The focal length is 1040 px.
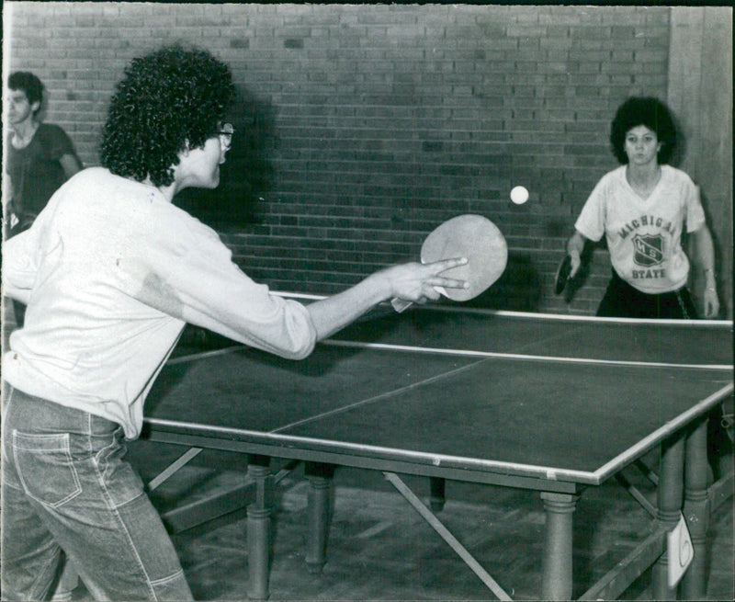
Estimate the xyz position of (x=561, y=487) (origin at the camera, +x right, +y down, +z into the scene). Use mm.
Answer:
(428, 411, 2285)

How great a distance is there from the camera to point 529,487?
230 cm

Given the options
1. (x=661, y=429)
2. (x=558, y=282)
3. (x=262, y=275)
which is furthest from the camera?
(x=262, y=275)

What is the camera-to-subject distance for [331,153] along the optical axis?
7770 millimetres

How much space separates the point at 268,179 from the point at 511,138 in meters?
1.97

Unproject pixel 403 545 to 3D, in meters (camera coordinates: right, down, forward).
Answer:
(0.15, 1.03, 4.37)

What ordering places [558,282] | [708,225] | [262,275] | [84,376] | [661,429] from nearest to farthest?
[84,376] < [661,429] < [558,282] < [708,225] < [262,275]

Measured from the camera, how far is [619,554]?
169 inches

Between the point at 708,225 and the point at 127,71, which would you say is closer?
the point at 127,71

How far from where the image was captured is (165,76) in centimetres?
218

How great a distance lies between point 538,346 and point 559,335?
333 mm

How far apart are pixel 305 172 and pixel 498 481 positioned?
5788 mm

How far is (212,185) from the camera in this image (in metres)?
2.33

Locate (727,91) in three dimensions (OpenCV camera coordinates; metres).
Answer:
(2.32, -1.35, 6.69)

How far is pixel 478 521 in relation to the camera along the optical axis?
469cm

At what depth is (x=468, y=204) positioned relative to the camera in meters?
7.44

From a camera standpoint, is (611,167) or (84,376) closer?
(84,376)

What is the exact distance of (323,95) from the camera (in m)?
7.72

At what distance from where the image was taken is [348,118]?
7.67 meters

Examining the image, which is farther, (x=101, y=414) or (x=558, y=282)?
(x=558, y=282)

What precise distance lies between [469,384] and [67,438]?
155cm

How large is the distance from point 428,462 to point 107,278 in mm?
852

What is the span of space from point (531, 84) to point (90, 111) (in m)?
3.69
